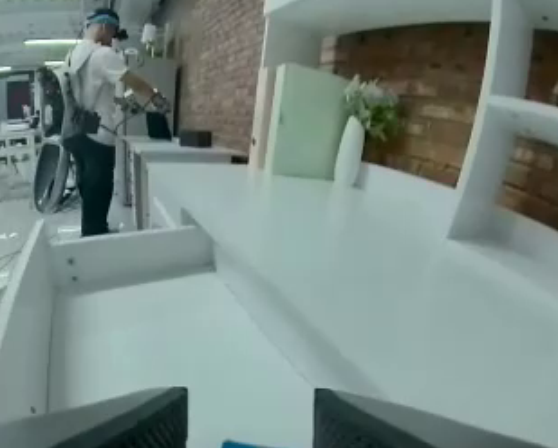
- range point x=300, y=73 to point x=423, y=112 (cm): 38.0
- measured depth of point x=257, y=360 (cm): 32.3
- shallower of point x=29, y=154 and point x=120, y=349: point x=120, y=349
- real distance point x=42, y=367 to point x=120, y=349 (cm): 9.8
